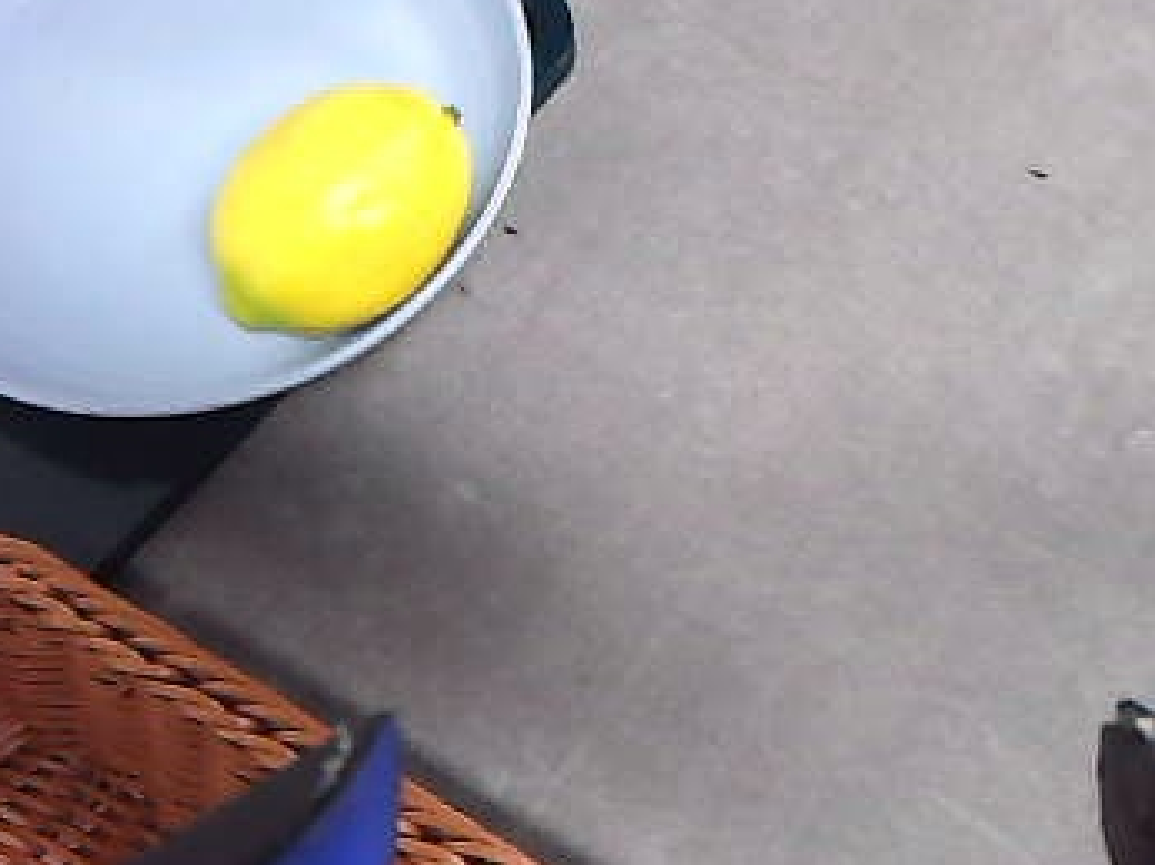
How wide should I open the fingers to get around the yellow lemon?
7.4 centimeters wide.

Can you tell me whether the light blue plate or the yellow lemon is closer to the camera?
The yellow lemon is nearer the lens.

